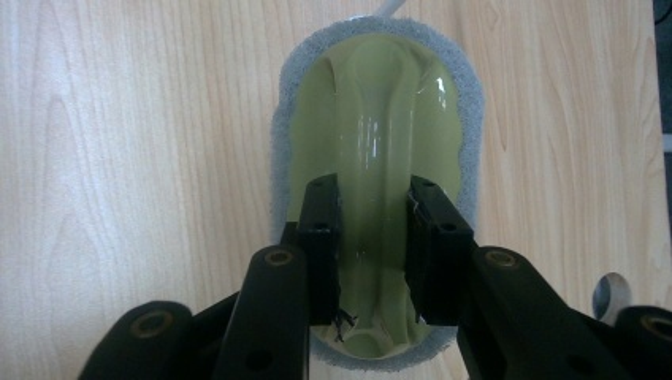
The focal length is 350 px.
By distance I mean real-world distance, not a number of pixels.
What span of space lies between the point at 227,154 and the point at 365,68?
127 millimetres

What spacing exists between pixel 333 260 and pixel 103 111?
167 millimetres

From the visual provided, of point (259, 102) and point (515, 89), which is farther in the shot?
point (515, 89)

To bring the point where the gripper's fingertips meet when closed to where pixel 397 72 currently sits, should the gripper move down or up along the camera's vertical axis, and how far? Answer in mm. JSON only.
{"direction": "up", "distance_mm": 39}

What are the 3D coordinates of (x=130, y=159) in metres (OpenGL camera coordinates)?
(-0.109, 0.016, -0.182)

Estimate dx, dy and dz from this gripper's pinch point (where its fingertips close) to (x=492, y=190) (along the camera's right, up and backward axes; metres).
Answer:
(0.109, 0.006, -0.146)

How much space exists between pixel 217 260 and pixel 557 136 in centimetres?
27.5

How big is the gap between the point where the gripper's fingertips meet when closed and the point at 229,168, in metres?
0.11

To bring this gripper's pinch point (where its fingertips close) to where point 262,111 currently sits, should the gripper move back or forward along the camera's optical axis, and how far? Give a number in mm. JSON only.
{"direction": "forward", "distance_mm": 92}

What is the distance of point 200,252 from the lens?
19.3 centimetres

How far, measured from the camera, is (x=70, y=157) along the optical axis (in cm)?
17.3

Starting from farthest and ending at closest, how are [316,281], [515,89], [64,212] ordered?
[515,89] > [64,212] > [316,281]

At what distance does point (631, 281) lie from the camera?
0.31 metres

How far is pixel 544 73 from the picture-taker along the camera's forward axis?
0.28 meters

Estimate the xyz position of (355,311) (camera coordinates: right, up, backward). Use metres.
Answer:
(0.006, -0.033, -0.094)

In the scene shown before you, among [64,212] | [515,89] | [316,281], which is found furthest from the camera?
[515,89]

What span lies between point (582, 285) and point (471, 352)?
288 mm

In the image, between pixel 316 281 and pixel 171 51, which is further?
pixel 171 51

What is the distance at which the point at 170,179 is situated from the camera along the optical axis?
0.19 meters

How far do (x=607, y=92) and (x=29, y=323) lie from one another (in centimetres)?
43.7

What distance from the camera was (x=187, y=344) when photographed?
0.06 metres

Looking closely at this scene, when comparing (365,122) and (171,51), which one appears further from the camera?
(171,51)

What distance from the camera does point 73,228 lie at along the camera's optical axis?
0.569 feet

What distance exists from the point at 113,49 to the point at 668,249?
0.47 meters

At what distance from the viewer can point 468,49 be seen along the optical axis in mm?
252

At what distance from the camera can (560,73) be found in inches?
11.09

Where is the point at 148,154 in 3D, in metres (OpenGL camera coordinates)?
(-0.101, 0.019, -0.185)
